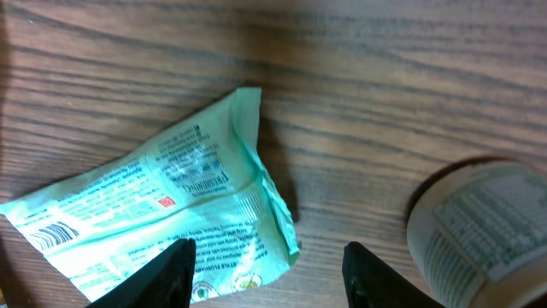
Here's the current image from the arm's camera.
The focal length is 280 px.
Question: How far does the arm still need to advance before the fingertips are even with the teal packet?
Answer: ~2.1 cm

Question: What's the distance to the small code located at 57,233 from the camera position?
Answer: ~12.2 cm

Question: In which direction and by how much should the end effector translate sideways to align with the teal packet?
Answer: Left 3.2 cm

Question: How far do I need to slide sideways to line up with the small code located at 57,233?
Answer: Left 9.5 cm

